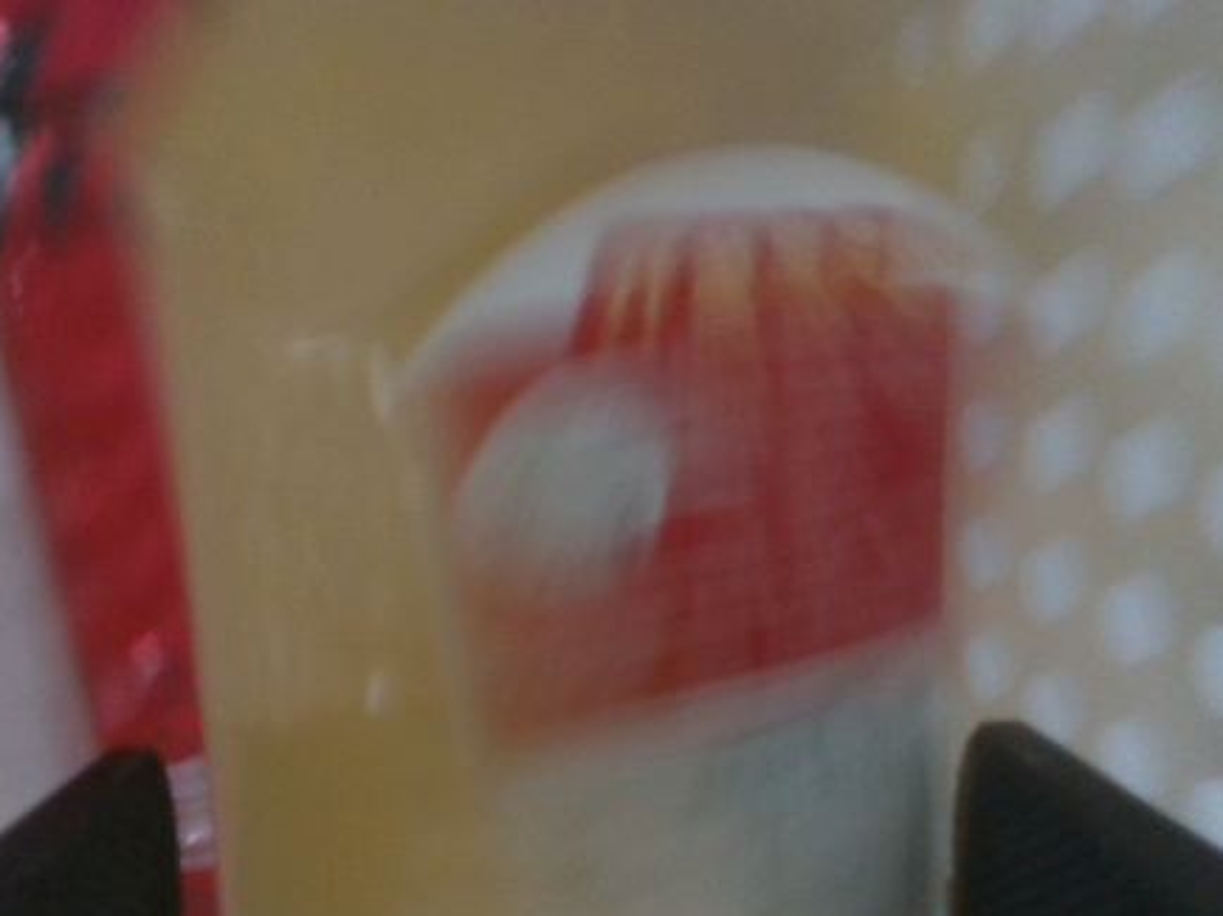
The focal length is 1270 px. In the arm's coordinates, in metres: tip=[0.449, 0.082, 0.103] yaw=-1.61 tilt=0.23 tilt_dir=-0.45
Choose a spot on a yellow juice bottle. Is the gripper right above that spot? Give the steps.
Yellow juice bottle: pixel (576, 536)
Where the gripper would land: (506, 610)
Offset right in the image ≈ 0.013 m
Offset up in the image ≈ 0.010 m
Image right, in the arm's axes = (cos(yaw), sin(yaw)) = (cos(-1.61), sin(-1.61)) = (-0.039, -0.999)
Image up, in the arm's axes = (-sin(yaw), cos(yaw)) = (0.999, -0.039)
Move = offset right × image right + offset up × image up = 0.013 × (-0.039, -0.999) + 0.010 × (0.999, -0.039) = (0.009, -0.013) m
New position = tip + move = (0.449, 0.082) + (0.009, -0.013) = (0.458, 0.069) m
Distance to move = √(0.009² + (-0.013)²) = 0.016 m
Lined up (within 0.02 m)? 0.016 < 0.02, so yes
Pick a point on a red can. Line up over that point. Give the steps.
Red can: pixel (40, 367)
Where the gripper would land: (506, 610)
Offset right in the image ≈ -0.068 m
Offset up in the image ≈ 0.040 m
Image right, in the arm's axes = (cos(yaw), sin(yaw)) = (cos(-1.61), sin(-1.61)) = (-0.039, -0.999)
Image up, in the arm's axes = (-sin(yaw), cos(yaw)) = (0.999, -0.039)
Move = offset right × image right + offset up × image up = -0.068 × (-0.039, -0.999) + 0.040 × (0.999, -0.039) = (0.043, 0.066) m
New position = tip + move = (0.449, 0.082) + (0.043, 0.066) = (0.492, 0.148) m
Distance to move = √(0.043² + 0.066²) = 0.079 m
Lined up to begin with (within 0.02 m)? 0.079 ≥ 0.02, so no
